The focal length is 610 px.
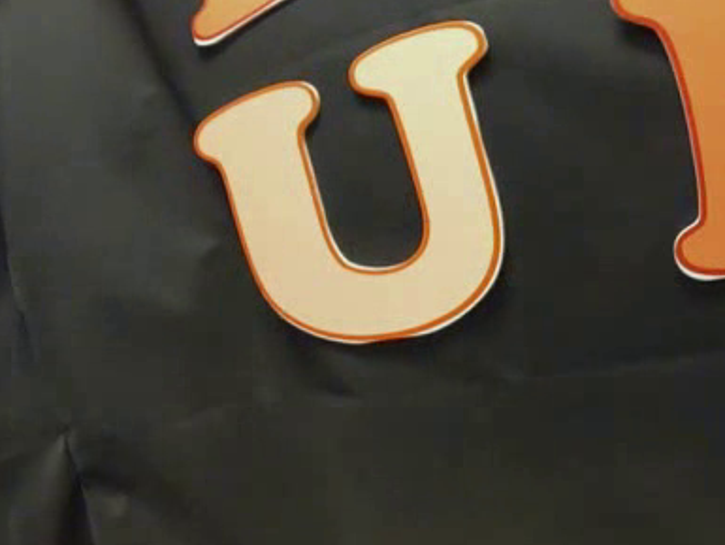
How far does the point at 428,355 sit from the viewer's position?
590 mm

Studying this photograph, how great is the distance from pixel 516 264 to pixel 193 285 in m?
0.373

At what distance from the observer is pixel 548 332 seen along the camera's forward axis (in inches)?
20.87

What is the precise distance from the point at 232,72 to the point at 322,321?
0.326 m

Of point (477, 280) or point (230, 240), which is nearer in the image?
point (477, 280)

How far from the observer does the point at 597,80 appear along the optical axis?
18.28 inches

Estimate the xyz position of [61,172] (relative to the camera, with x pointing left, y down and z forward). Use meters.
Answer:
(0.390, -0.160, 0.706)

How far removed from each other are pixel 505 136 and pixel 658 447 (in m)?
0.363

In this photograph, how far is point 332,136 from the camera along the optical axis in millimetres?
583

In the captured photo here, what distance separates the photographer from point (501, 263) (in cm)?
53.4

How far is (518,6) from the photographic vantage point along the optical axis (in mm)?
480

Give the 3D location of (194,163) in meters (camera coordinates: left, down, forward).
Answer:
(0.198, -0.150, 0.686)

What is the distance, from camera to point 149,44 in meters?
0.676

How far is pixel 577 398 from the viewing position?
1.744ft

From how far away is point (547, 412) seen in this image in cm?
54.7

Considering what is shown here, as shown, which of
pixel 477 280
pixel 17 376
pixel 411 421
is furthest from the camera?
pixel 17 376

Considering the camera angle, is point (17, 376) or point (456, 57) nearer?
point (456, 57)

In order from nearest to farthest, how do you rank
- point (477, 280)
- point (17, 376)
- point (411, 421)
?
point (477, 280) → point (411, 421) → point (17, 376)

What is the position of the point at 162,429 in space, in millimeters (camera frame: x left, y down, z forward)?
(254, 208, 700)

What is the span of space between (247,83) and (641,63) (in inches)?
15.39

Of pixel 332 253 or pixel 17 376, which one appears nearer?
pixel 332 253

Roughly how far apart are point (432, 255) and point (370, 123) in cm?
15.6

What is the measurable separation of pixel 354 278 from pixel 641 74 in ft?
1.125
